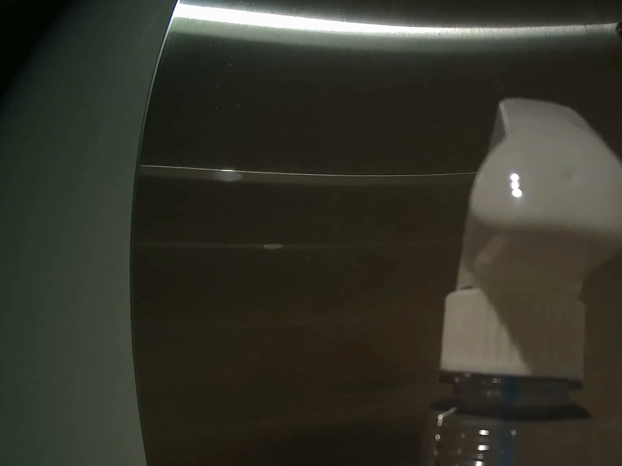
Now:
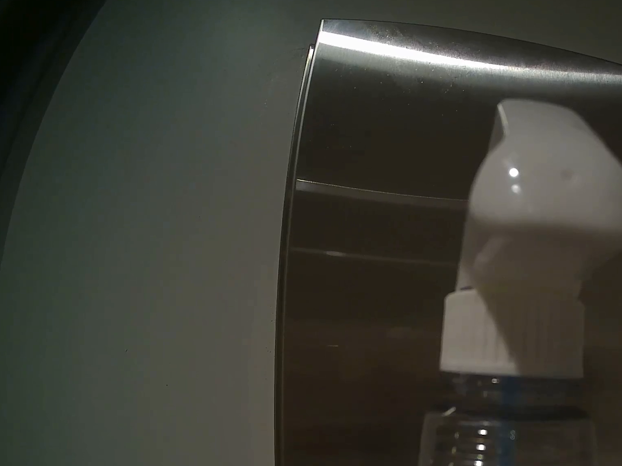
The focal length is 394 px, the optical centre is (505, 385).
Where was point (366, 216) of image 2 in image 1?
[236, 118]
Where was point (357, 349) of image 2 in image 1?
[230, 295]
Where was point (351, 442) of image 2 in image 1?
[236, 427]
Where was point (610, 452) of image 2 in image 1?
[594, 403]
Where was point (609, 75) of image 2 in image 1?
out of view
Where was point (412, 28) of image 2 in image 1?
out of view
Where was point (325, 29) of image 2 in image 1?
out of view
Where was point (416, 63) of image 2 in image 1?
out of view
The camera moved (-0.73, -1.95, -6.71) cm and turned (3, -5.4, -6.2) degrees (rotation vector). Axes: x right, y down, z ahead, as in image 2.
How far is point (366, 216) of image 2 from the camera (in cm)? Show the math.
In image 1: (236, 118)
Lens distortion: too large to triangulate
Estimated depth: about 23.2 cm
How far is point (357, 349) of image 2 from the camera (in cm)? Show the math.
In image 1: (230, 295)
Lens distortion: too large to triangulate
Estimated depth: about 23.1 cm
